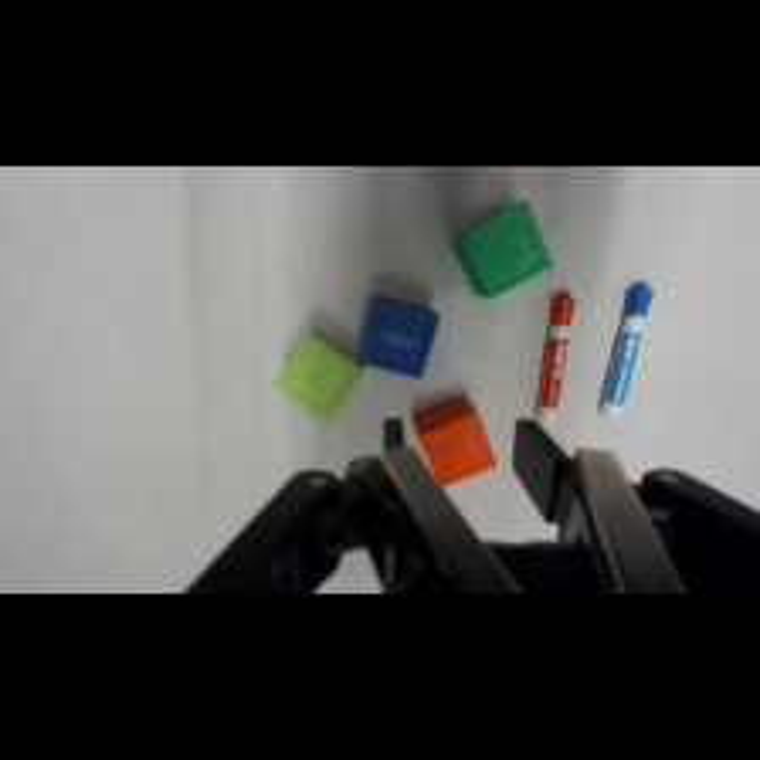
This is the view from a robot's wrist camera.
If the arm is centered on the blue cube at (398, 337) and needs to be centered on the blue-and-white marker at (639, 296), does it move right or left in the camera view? right
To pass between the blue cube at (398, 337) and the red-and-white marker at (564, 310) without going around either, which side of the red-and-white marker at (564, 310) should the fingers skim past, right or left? left
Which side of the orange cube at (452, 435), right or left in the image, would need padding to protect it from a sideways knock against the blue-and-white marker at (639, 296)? right
